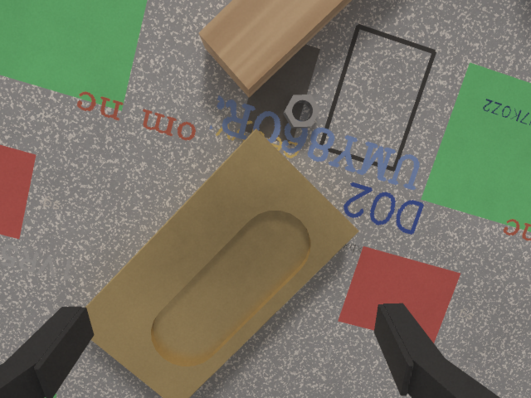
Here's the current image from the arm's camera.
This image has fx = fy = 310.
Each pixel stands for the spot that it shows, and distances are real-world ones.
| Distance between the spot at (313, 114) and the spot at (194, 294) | 9.0 centimeters |
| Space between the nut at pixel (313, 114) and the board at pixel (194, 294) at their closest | 1.2 centimeters |
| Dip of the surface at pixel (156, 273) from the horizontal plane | 0 degrees |
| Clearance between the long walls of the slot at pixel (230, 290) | 2.9 centimeters |
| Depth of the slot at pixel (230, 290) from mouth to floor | 0.3 centimeters |
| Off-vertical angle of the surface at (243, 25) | 90 degrees |
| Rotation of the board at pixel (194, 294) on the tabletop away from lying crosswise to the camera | 46 degrees |
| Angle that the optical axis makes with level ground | 82 degrees |
